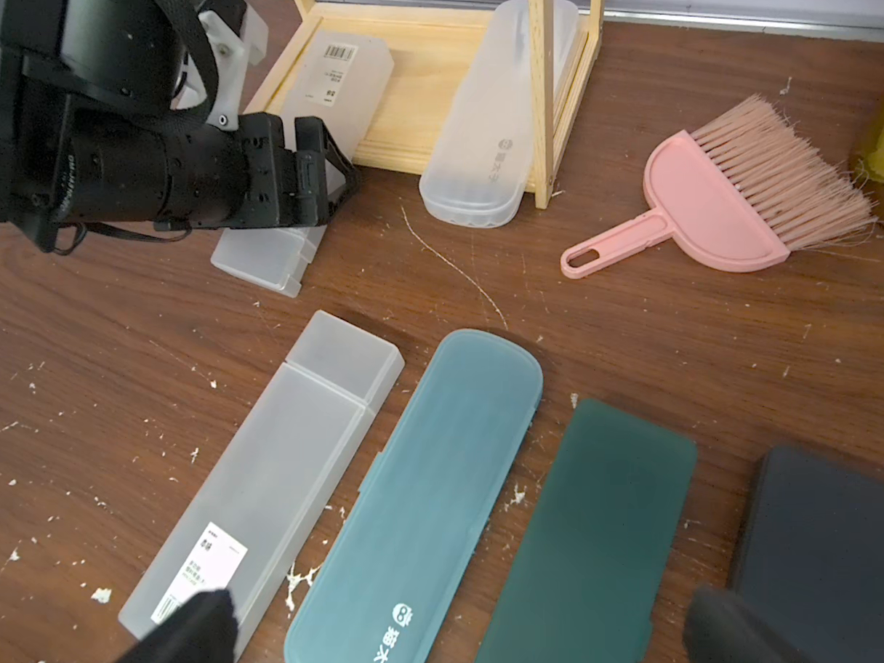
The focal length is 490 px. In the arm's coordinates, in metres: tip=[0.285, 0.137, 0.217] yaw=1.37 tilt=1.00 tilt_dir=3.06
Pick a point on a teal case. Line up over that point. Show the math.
Teal case: pixel (368, 620)
Going straight down, the gripper lands at: (510, 637)
Gap right in the image ≈ -0.078 m
Gap up in the image ≈ 0.007 m
Image right, in the arm's axes = (cos(yaw), sin(yaw)) = (cos(1.37), sin(1.37)) = (0.199, 0.980)
Image up, in the arm's axes = (-sin(yaw), cos(yaw)) = (-0.980, 0.199)
Move = gap right · image right + gap up · image up = -0.078 · (0.199, 0.980) + 0.007 · (-0.980, 0.199) = (-0.022, -0.075) m
Goal = tip + move = (0.285, 0.137) + (-0.022, -0.075) = (0.263, 0.062) m
Distance to move = √((-0.022)² + (-0.075)²) = 0.078 m
Lined up already (within 0.02 m)? 0.078 ≥ 0.02, so no
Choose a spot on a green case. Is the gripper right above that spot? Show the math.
Green case: pixel (566, 638)
Going straight down, the gripper lands at: (510, 637)
Gap right in the image ≈ 0.029 m
Gap up in the image ≈ 0.000 m
Image right, in the arm's axes = (cos(yaw), sin(yaw)) = (cos(1.37), sin(1.37)) = (0.199, 0.980)
Image up, in the arm's axes = (-sin(yaw), cos(yaw)) = (-0.980, 0.199)
Move = gap right · image right + gap up · image up = 0.029 · (0.199, 0.980) + 0.000 · (-0.980, 0.199) = (0.006, 0.028) m
Goal = tip + move = (0.285, 0.137) + (0.006, 0.028) = (0.291, 0.165) m
Distance to move = √(0.006² + 0.028²) = 0.029 m
Lined up (within 0.02 m)? 0.029 ≥ 0.02, so no
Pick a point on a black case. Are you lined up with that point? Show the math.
Black case: pixel (823, 571)
Going straight down, the gripper lands at: (510, 637)
Gap right in the image ≈ 0.153 m
Gap up in the image ≈ 0.026 m
Image right, in the arm's axes = (cos(yaw), sin(yaw)) = (cos(1.37), sin(1.37)) = (0.199, 0.980)
Image up, in the arm's axes = (-sin(yaw), cos(yaw)) = (-0.980, 0.199)
Move = gap right · image right + gap up · image up = 0.153 · (0.199, 0.980) + 0.026 · (-0.980, 0.199) = (0.005, 0.155) m
Goal = tip + move = (0.285, 0.137) + (0.005, 0.155) = (0.290, 0.292) m
Distance to move = √(0.005² + 0.155²) = 0.155 m
Lined up (within 0.02 m)? 0.155 ≥ 0.02, so no
